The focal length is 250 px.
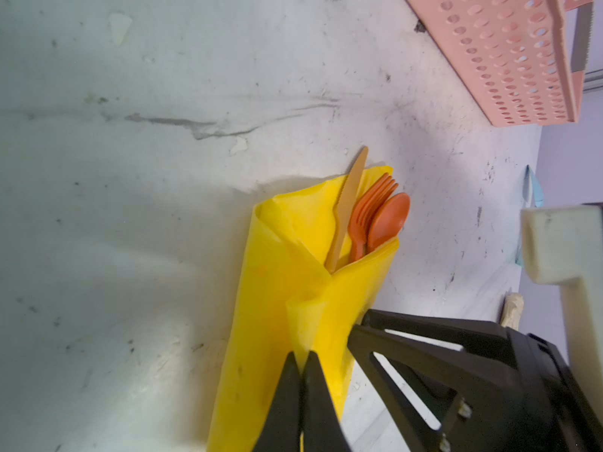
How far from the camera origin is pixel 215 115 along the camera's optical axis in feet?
0.369

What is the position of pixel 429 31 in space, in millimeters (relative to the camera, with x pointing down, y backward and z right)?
(-159, -220, 112)

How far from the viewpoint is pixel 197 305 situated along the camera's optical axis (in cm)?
11.5

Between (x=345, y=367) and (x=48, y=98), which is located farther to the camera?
(x=345, y=367)

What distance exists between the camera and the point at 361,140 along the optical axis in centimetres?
17.7

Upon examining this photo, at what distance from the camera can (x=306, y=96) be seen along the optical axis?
14.3cm

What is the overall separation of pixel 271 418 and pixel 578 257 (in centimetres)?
12.4

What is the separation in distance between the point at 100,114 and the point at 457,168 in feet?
1.054

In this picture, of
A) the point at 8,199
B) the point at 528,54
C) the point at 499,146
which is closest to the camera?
the point at 8,199

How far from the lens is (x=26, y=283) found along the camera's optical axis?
81 mm

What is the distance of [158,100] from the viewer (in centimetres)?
9.8

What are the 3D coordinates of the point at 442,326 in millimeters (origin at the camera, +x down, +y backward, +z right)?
(57, -154, 85)

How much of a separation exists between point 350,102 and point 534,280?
132mm

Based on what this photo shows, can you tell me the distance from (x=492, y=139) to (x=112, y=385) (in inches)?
18.44

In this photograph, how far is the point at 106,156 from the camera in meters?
0.090

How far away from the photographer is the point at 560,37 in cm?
18.9

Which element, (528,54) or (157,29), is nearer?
(157,29)
